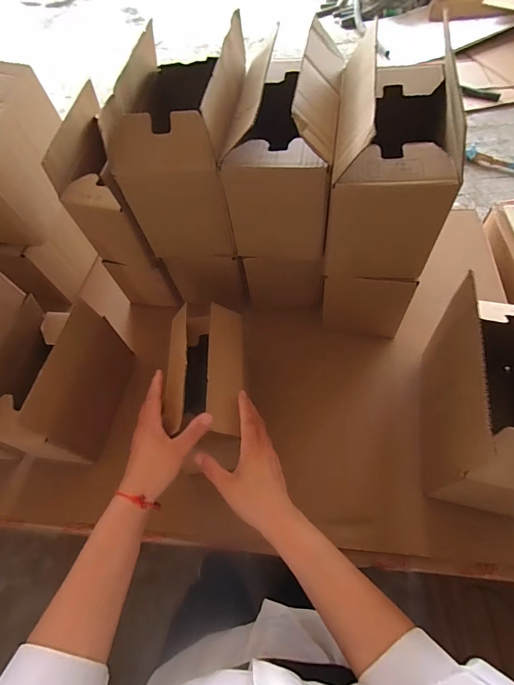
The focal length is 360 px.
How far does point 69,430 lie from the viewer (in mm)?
516

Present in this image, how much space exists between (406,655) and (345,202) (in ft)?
1.422

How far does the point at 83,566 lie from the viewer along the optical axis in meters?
0.333

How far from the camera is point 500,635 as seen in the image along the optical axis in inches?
31.18

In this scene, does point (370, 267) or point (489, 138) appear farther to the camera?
point (489, 138)

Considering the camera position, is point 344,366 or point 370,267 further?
point 344,366

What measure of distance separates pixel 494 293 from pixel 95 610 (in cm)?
76.2

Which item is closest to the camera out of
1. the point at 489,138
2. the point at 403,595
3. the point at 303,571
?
the point at 303,571

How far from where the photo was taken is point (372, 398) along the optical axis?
56.1 centimetres

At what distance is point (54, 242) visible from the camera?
644 millimetres

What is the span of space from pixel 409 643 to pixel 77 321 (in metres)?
0.523

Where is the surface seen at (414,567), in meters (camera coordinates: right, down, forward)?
(0.207, 0.296, 0.474)

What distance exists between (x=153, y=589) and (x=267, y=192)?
1.293 metres

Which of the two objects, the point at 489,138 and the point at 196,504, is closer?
the point at 196,504

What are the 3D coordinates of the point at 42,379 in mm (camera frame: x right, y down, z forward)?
(-275, 48, 460)

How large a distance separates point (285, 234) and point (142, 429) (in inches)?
12.39

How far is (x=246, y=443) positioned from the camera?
0.407 meters

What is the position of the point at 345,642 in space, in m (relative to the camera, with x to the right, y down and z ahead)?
(0.081, 0.272, 0.327)

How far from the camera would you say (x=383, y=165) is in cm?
38.7

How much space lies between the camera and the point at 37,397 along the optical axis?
453 mm

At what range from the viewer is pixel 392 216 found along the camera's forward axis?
1.404ft

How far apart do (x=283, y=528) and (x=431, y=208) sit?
38.0cm

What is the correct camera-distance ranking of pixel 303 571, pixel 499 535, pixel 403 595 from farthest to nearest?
pixel 403 595, pixel 499 535, pixel 303 571
